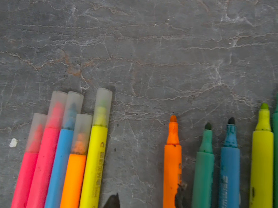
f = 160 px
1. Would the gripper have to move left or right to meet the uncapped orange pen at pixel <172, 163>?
right
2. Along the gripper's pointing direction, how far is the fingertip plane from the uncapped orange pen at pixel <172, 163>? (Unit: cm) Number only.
4.4
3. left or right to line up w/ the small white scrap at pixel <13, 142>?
left
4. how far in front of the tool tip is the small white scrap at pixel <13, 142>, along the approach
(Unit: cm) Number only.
7.8
